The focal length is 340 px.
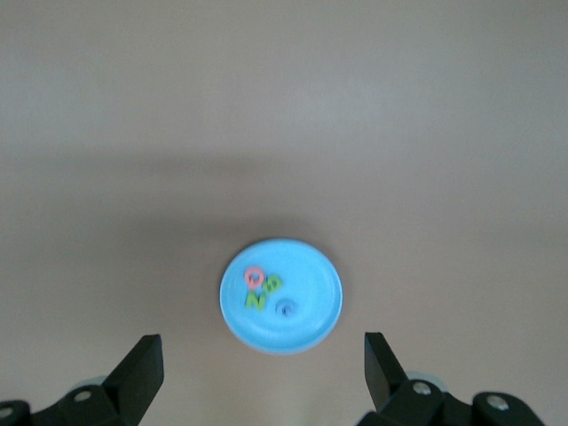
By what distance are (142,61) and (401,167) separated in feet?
1.38

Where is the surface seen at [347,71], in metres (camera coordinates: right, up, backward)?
(0.090, 0.210, -0.502)

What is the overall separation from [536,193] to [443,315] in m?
0.25

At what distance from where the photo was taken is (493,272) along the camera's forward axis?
1.874 feet

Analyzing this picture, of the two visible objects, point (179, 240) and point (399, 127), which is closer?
point (399, 127)

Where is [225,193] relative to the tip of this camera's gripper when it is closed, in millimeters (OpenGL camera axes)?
(-84, 92, -379)

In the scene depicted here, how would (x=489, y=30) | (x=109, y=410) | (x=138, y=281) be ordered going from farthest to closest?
(x=138, y=281)
(x=489, y=30)
(x=109, y=410)

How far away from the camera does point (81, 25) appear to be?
1.604 ft

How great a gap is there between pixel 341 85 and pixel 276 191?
0.608 feet

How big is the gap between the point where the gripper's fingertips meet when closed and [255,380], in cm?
51.7

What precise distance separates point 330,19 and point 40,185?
51.3cm

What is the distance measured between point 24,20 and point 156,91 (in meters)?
0.20

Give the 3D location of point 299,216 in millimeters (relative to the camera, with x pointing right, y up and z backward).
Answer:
(21, -4, -551)

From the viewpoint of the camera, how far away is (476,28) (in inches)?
19.26

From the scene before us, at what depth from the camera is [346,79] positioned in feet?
1.66

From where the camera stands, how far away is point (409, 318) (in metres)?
0.59

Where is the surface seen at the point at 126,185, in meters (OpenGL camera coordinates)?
(-0.253, 0.046, -0.541)

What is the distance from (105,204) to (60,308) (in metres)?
0.21

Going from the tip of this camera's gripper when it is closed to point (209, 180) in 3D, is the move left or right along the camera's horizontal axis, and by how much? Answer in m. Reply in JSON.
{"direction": "left", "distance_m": 0.110}

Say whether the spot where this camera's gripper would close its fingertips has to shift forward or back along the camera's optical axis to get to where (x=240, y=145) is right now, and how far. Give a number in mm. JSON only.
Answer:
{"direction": "forward", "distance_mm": 363}

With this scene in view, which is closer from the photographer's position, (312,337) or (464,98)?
(464,98)

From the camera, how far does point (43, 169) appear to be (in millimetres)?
536

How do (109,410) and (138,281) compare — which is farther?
(138,281)

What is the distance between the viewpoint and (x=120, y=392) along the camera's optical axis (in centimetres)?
11.3

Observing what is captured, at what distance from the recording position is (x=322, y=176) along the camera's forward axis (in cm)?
53.7

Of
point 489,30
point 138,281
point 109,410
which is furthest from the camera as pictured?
point 138,281

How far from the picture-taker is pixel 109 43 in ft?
1.62
